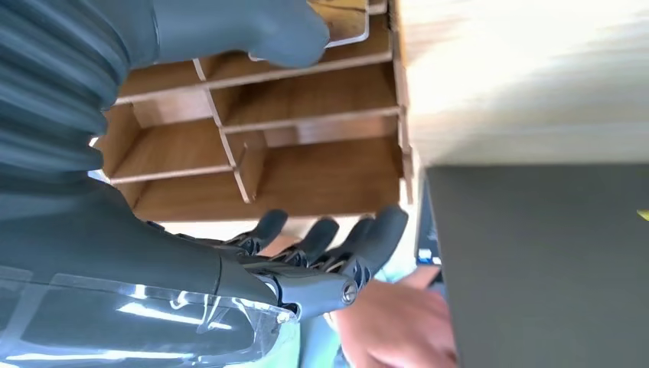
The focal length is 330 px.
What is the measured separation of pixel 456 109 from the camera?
0.994 ft

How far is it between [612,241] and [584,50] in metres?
0.14

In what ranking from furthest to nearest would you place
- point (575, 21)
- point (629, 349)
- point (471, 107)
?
point (471, 107) > point (575, 21) > point (629, 349)

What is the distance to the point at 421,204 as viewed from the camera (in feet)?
1.37

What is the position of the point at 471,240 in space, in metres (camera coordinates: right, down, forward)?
(0.106, 0.037, 0.237)

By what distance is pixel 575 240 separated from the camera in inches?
8.96

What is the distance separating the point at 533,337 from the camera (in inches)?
6.28

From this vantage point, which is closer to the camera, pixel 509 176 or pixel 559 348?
pixel 559 348

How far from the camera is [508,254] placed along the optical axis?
220mm

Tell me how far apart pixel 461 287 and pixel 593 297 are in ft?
0.22

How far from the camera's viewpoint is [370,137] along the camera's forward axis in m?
0.27

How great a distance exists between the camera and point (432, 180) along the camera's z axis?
1.093 feet

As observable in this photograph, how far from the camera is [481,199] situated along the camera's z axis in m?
0.29

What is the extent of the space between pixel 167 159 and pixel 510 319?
0.798 ft

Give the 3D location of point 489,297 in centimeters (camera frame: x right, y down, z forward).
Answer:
(9.4, 6.2, 18.6)

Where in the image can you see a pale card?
(346,23)

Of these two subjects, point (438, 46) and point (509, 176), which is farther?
point (509, 176)

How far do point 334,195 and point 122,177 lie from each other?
0.16 m
